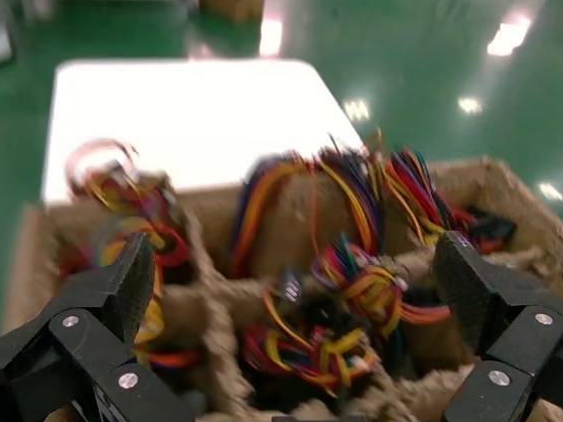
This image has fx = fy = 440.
Measured from the camera, the spot at 469,182 is 40.4 cm away.
Between the spot at 384,29 and the spot at 156,113, the object deeper in the scene is the spot at 384,29.
The depth of the spot at 74,133 is 74.1 cm.
Measured from the camera, the spot at 251,3 is 261.7 cm away.
From the spot at 156,113 to the spot at 251,3 it is 208.6 cm.
As the crow flies, the spot at 469,182 to the spot at 400,164 is 9.3 cm.
The spot at 400,164 is at a depth of 35.3 cm.
A string stretched from the spot at 384,29 to the spot at 74,133 would measure 245.4 cm.
